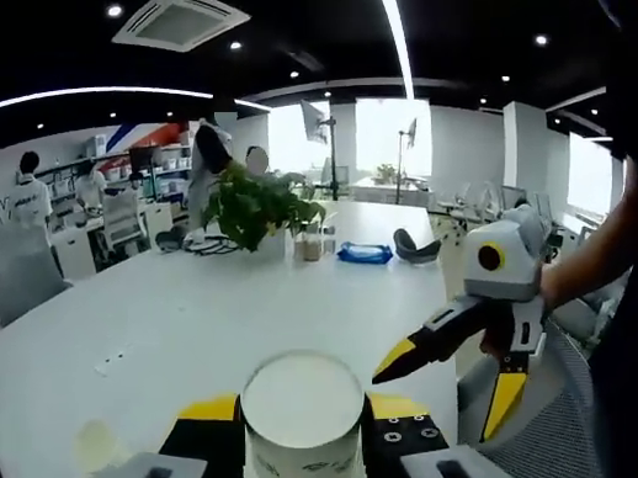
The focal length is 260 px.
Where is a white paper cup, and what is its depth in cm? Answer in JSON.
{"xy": [303, 424], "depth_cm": 8.6}
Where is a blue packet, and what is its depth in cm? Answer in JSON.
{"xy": [365, 254], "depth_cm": 82.4}
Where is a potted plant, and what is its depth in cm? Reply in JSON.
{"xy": [250, 206], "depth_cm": 72.1}
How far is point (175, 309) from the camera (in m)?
0.593
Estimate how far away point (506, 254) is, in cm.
16.8
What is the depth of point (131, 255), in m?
2.599
